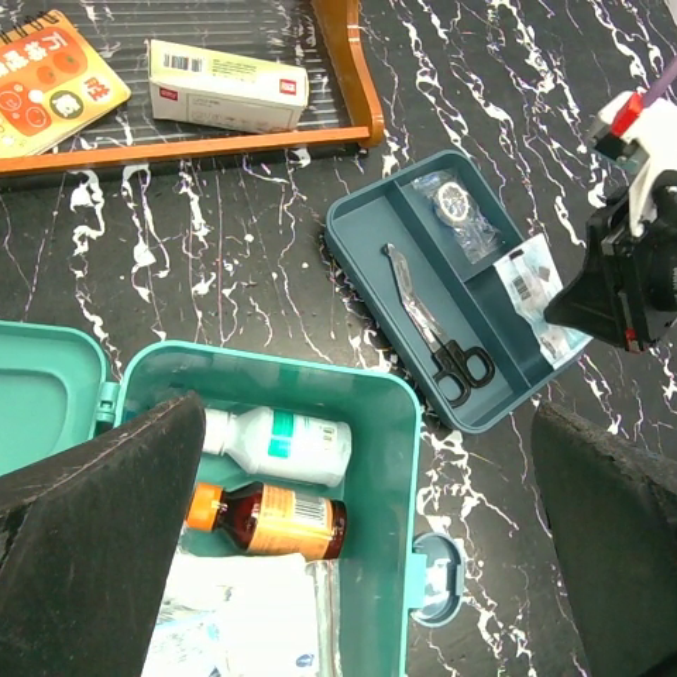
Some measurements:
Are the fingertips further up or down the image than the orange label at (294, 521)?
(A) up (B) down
(A) up
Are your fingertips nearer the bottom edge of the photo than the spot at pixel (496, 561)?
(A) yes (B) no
(B) no
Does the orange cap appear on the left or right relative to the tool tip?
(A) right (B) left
(B) left
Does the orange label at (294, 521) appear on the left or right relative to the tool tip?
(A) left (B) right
(A) left
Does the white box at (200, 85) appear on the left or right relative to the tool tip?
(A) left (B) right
(A) left
